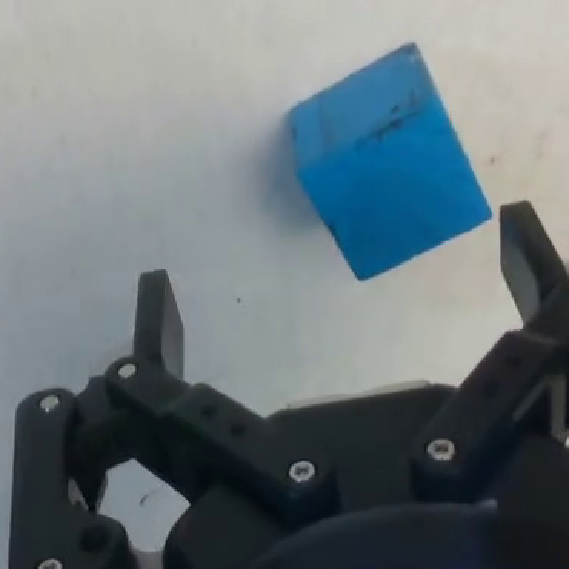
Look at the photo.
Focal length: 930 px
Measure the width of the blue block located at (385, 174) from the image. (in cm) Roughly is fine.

5 centimetres

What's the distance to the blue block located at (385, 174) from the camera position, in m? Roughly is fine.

0.30 metres

